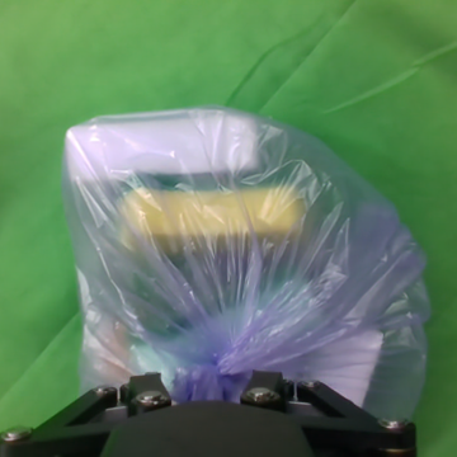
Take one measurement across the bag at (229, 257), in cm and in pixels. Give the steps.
True size ≈ 18.2 cm
Edges: (74, 245), (421, 272)
Size in the image = √((421 − 74)² + (272 − 245)²) = 348 px
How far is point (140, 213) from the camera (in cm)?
27.5
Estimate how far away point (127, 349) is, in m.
0.255
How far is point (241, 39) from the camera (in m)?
0.373
